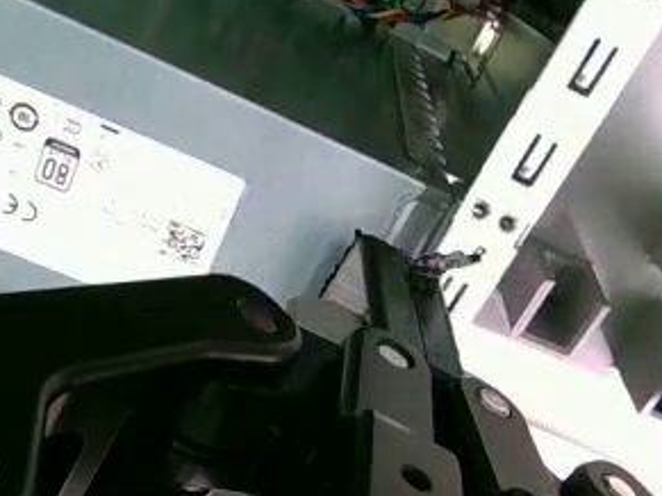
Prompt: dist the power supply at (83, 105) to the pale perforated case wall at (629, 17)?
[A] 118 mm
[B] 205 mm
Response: A

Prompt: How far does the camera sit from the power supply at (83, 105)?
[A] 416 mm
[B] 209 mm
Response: B

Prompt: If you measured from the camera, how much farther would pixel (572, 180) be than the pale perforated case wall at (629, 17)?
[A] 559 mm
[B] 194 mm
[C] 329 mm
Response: B

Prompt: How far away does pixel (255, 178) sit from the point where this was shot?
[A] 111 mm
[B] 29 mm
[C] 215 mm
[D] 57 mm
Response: C

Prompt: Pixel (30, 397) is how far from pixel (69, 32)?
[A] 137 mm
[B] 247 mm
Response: A

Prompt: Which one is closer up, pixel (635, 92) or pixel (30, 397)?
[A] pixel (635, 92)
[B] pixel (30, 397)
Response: B

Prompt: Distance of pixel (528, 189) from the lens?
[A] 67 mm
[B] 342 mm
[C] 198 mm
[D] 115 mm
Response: C

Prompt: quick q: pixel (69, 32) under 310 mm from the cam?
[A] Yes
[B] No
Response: A

